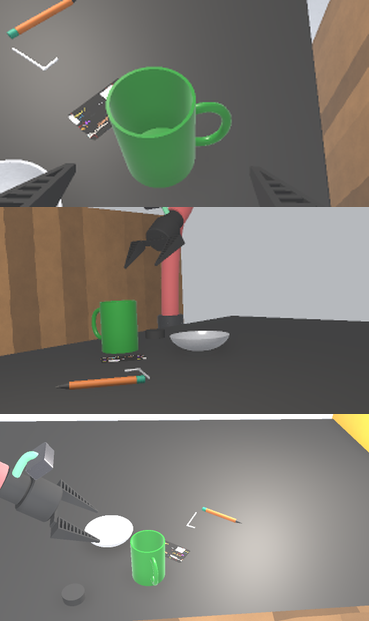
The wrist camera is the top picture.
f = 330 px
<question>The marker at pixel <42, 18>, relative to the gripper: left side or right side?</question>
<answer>left</answer>
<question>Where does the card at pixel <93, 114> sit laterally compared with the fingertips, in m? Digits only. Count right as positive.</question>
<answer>-0.103</answer>
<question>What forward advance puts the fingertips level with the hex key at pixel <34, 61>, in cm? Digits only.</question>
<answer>31.0</answer>
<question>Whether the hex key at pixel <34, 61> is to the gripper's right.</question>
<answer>no</answer>
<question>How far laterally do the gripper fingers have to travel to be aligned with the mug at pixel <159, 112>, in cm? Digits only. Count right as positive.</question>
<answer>-1.7</answer>
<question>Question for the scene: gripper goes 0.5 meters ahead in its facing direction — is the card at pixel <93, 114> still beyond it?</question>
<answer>no</answer>
